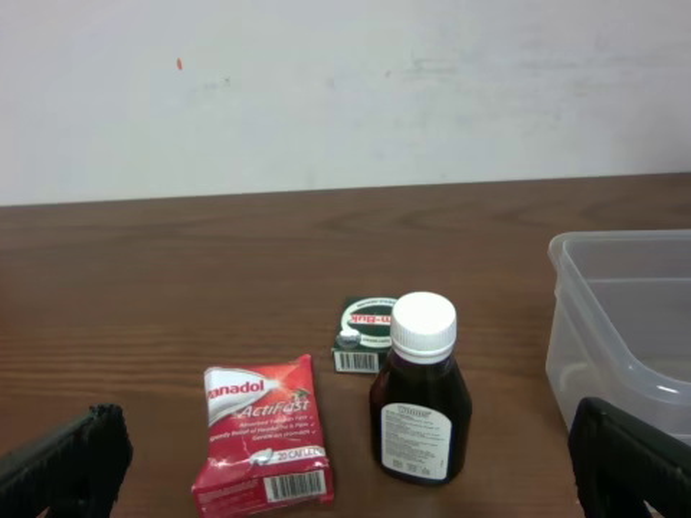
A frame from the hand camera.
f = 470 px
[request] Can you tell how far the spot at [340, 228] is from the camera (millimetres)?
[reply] Approx. 526 mm.
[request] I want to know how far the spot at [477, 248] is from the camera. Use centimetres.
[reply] Approx. 47.3 cm.
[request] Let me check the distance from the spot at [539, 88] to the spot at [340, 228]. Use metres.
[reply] Approx. 0.287 m.
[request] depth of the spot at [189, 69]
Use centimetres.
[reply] Approx. 54.3 cm.
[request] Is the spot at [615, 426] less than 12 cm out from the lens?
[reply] Yes.
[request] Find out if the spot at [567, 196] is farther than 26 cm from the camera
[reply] Yes.
